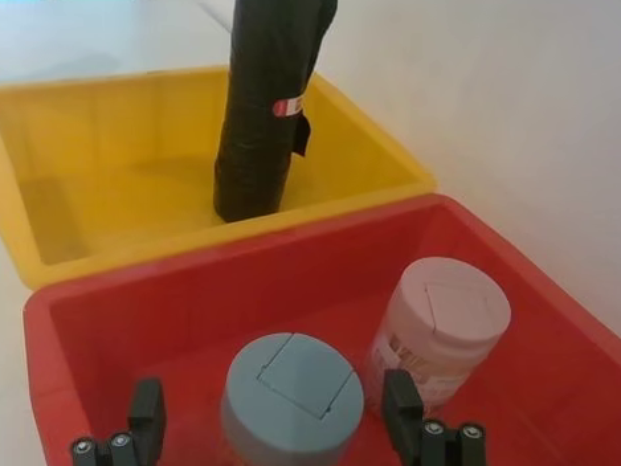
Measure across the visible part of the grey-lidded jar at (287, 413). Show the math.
Actual size ≈ 4.9 cm
Edges: (221, 416), (361, 411)
Size in pixels = √((361 − 221)² + (416 − 411)²) = 140 px
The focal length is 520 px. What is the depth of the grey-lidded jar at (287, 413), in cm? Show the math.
Distance from the camera = focal length × actual size / size in pixels = 520 × 4.9 / 140 = 18.2 cm
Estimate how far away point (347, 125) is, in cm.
35.8
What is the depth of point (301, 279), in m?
0.285
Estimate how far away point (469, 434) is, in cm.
14.5
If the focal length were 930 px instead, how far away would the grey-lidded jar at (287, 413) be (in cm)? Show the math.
Distance from the camera = focal length × actual size / size in pixels = 930 × 4.9 / 140 = 32.5 cm
